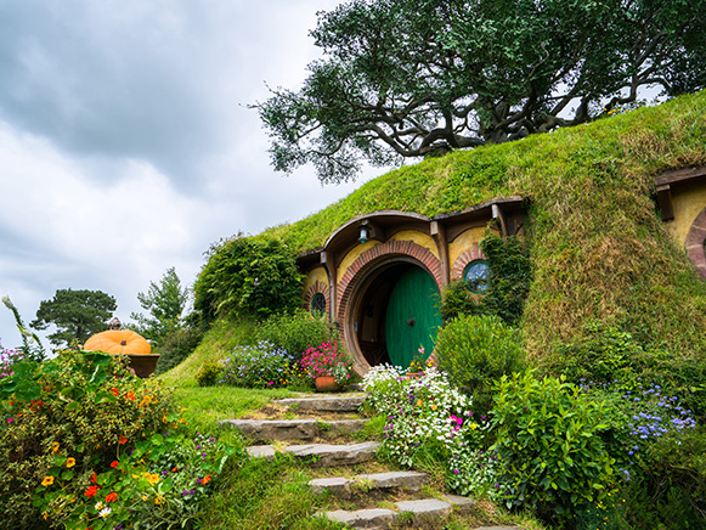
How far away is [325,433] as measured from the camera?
430 cm

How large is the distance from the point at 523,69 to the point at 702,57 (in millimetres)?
5280

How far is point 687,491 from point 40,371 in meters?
5.00

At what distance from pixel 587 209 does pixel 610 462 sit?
12.9ft

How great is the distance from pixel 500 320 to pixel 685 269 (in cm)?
250

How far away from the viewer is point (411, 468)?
371 cm

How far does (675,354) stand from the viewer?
4.53 meters

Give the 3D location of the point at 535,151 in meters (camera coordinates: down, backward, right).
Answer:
(-1.95, -7.08, 3.16)

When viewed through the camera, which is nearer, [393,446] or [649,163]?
[393,446]

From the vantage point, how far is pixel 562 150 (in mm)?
6696

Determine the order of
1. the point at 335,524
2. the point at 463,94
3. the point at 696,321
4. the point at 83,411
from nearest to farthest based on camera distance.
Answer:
the point at 335,524, the point at 83,411, the point at 696,321, the point at 463,94

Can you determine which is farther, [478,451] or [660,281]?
[660,281]

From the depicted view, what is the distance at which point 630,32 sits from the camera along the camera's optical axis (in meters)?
10.9

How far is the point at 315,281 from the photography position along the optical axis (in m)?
9.48

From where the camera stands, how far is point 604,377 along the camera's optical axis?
4515 millimetres

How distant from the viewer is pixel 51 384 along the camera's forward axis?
3.30 m

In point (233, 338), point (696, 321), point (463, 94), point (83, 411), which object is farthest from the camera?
point (463, 94)

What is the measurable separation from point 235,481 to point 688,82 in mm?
14982

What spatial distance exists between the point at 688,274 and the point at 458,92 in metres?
7.75

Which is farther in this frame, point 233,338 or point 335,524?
point 233,338

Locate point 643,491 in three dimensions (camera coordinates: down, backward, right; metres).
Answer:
(1.77, -3.05, 2.27)

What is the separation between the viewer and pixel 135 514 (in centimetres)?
279

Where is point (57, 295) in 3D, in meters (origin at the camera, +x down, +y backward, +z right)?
(2.11, -30.26, -19.24)
